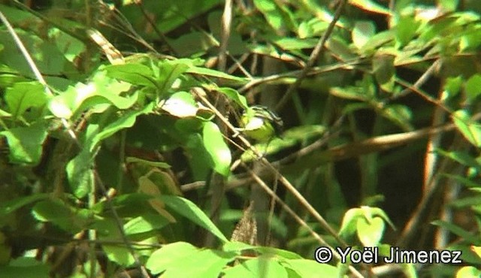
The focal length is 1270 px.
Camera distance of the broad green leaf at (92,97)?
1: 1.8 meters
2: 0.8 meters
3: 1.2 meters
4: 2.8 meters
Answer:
1
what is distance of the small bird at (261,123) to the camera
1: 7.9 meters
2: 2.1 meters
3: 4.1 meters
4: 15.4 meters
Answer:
2
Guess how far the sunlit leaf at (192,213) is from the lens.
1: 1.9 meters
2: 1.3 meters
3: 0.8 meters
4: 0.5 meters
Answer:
1
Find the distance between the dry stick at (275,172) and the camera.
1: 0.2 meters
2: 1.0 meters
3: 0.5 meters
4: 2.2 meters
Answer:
4
